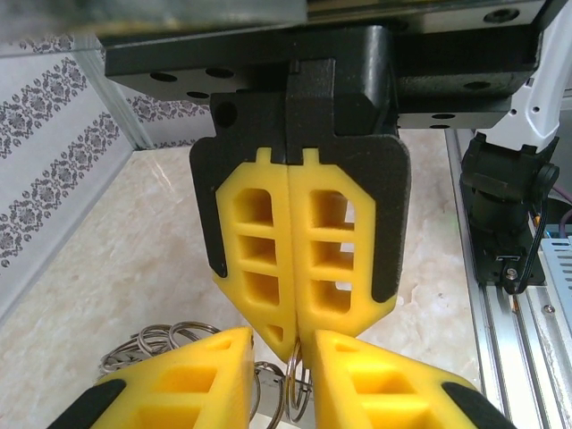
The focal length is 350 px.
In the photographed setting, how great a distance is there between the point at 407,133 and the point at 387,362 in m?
0.648

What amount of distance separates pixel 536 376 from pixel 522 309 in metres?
0.073

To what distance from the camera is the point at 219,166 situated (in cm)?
8.7

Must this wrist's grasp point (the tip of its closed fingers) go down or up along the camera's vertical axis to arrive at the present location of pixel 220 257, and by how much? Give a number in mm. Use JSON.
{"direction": "up", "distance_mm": 23}

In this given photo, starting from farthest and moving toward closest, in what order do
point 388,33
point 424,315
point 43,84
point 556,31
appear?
point 43,84
point 424,315
point 556,31
point 388,33

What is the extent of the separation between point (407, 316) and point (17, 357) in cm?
56.7

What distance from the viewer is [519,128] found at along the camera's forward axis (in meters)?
0.345

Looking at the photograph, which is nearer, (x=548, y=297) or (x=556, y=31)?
(x=556, y=31)

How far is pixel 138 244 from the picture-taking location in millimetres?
633

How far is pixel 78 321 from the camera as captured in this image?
0.544m

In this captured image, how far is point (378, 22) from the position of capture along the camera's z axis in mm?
72

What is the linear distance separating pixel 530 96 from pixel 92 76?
841 mm

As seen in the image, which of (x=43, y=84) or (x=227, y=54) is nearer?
(x=227, y=54)

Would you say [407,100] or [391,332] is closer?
[407,100]

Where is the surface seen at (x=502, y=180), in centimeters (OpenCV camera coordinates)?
(24.1, -4.0, 37.6)

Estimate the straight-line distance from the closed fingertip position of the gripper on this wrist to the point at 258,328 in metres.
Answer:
0.011

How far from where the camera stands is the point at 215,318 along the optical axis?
0.485 meters

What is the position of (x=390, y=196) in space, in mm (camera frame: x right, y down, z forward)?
(23, -4, 74)

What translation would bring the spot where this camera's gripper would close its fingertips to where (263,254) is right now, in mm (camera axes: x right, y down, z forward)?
(-5, -24, 3)

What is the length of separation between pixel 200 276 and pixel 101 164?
47.2 centimetres

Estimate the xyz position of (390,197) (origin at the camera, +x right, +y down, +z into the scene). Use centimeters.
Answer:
(2.3, -0.4, 7.4)

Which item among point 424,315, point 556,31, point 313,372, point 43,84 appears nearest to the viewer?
point 313,372

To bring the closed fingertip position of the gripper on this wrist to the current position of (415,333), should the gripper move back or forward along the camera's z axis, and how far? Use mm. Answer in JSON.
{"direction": "forward", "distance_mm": 309}

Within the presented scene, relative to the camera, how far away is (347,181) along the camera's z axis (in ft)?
0.250

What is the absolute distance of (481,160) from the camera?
38.5 centimetres

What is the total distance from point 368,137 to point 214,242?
4.9 cm

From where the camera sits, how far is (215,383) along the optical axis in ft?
0.212
